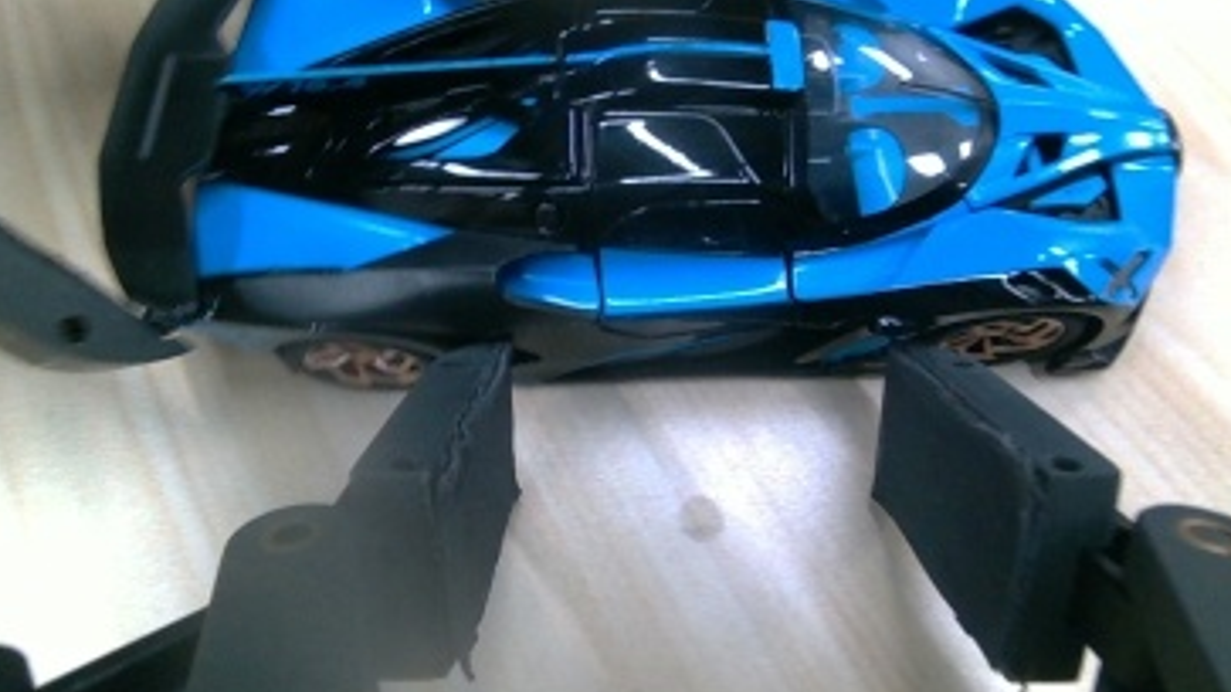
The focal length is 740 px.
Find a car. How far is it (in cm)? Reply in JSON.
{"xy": [805, 154], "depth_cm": 8.5}
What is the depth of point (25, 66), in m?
0.15
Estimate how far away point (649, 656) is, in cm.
10.1
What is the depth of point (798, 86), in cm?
8.6
